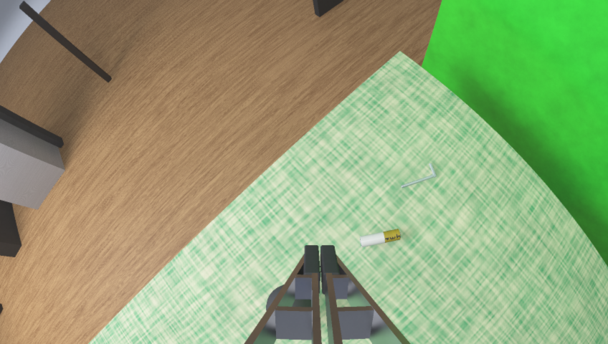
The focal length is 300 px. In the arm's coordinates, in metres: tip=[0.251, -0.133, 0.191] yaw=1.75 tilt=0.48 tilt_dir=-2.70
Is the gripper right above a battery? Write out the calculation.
Battery: at (380, 238)
Where the gripper would land: (336, 253)
Gap right in the picture: about 0.054 m
Gap up in the picture: about 0.018 m
Picture right, in the arm's axes = (cos(yaw), sin(yaw)) = (cos(1.75), sin(1.75)) = (-0.178, 0.984)
Picture up, in the arm's axes = (-sin(yaw), cos(yaw)) = (-0.984, -0.178)
Move = gap right * picture right + gap up * picture up = 0.054 * (-0.178, 0.984) + 0.018 * (-0.984, -0.178) = (-0.027, 0.050) m
Target = tip + move = (0.251, -0.133) + (-0.027, 0.050) = (0.224, -0.083) m
Distance to move = sqrt((-0.027)^2 + 0.050^2) = 0.057 m
Lined up (within 0.02 m)? 0.057 >= 0.02, so no
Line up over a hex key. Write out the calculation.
Hex key: at (421, 179)
Where the gripper would land: (336, 253)
Gap right in the picture: about 0.115 m
Gap up in the picture: about 0.094 m
Picture right, in the arm's axes = (cos(yaw), sin(yaw)) = (cos(1.75), sin(1.75)) = (-0.178, 0.984)
Picture up, in the arm's axes = (-sin(yaw), cos(yaw)) = (-0.984, -0.178)
Move = gap right * picture right + gap up * picture up = 0.115 * (-0.178, 0.984) + 0.094 * (-0.984, -0.178) = (-0.113, 0.096) m
Target = tip + move = (0.251, -0.133) + (-0.113, 0.096) = (0.138, -0.037) m
Distance to move = sqrt((-0.113)^2 + 0.096^2) = 0.148 m
Lined up to begin with (within 0.02 m)? 0.148 >= 0.02, so no
